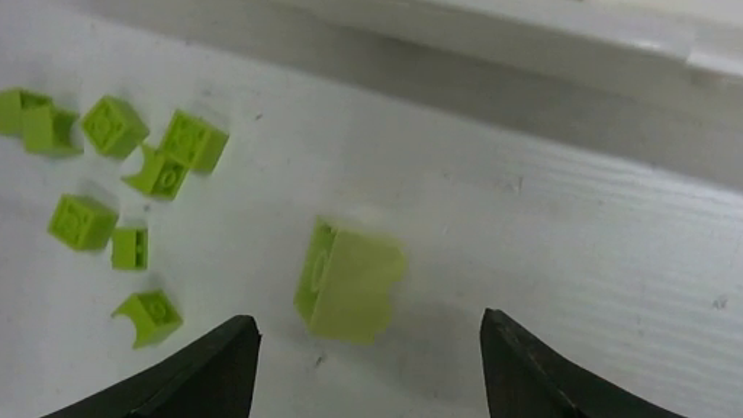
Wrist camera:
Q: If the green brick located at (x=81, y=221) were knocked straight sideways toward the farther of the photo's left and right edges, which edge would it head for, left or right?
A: Right
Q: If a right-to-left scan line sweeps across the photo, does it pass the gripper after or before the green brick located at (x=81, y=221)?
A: Before
